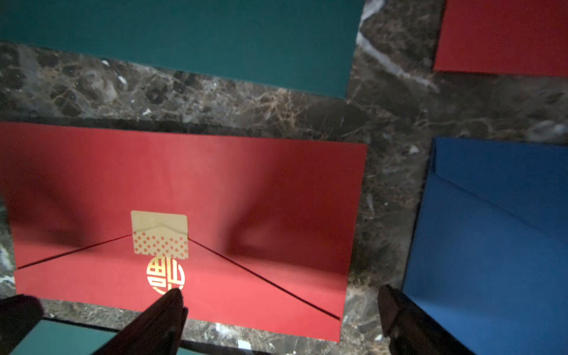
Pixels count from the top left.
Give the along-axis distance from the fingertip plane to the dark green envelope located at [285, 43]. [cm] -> 5.1
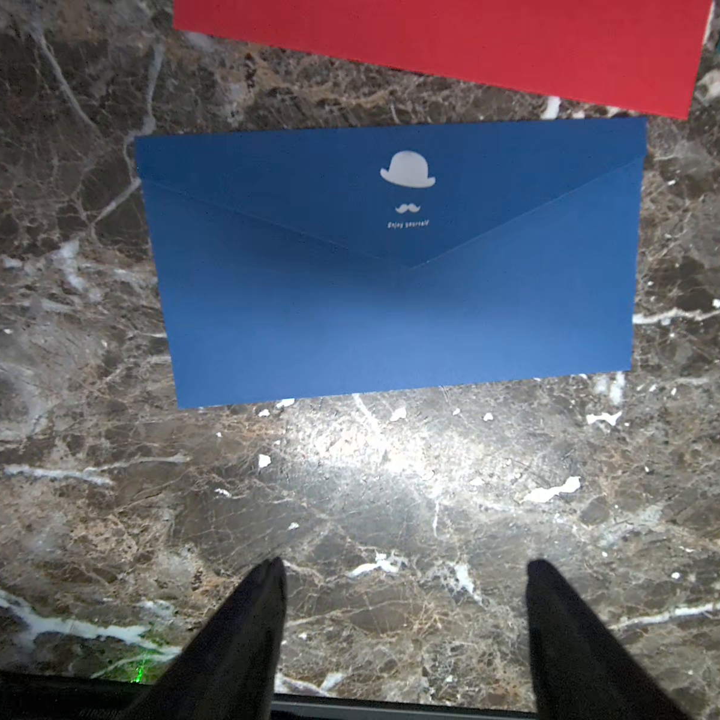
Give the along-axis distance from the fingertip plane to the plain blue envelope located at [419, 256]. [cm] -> 11.3
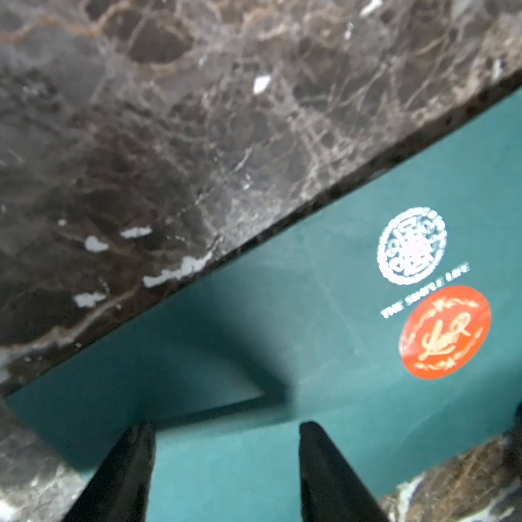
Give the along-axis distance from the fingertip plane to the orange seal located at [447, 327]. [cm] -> 2.0
